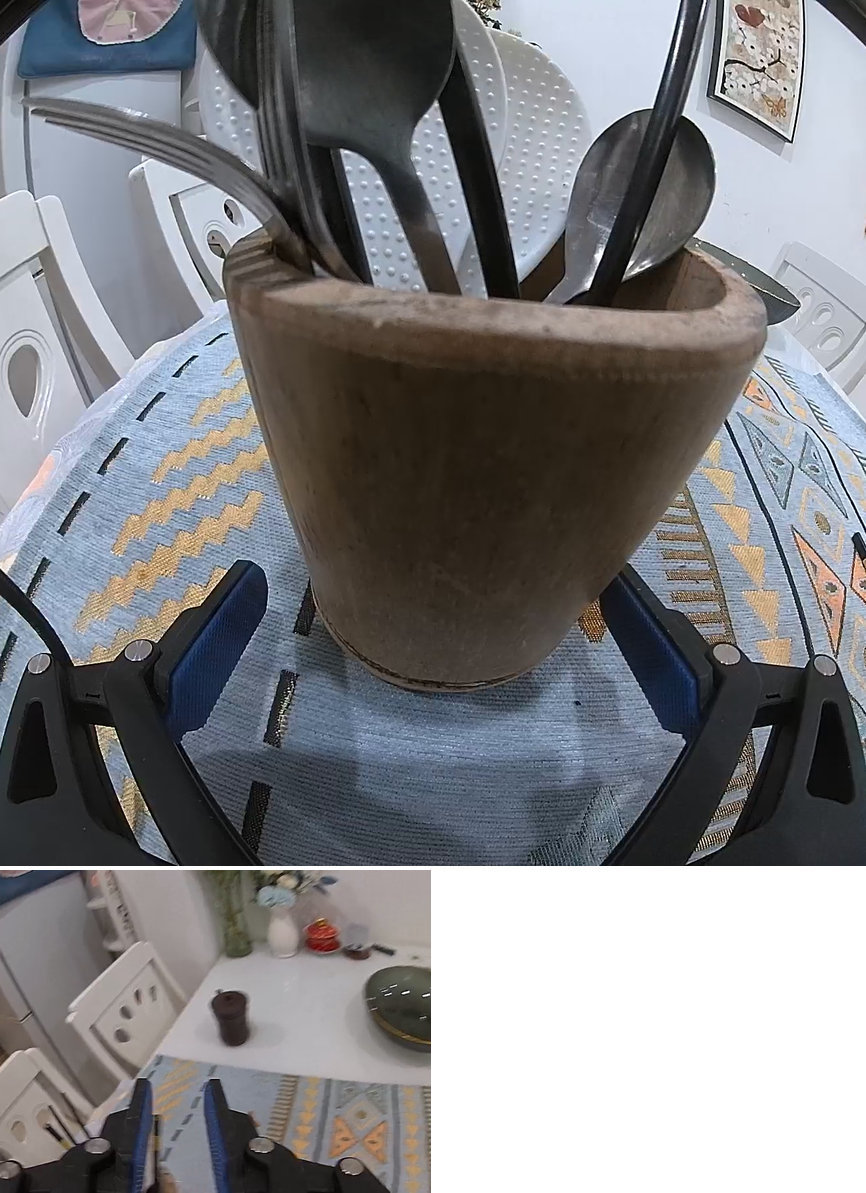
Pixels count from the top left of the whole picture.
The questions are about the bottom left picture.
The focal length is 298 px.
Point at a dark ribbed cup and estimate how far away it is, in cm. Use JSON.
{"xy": [231, 1019], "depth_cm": 56.5}
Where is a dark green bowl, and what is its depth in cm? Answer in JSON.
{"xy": [420, 1014], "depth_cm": 47.7}
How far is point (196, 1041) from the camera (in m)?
0.66
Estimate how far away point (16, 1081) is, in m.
0.50
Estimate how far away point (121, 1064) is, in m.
0.69
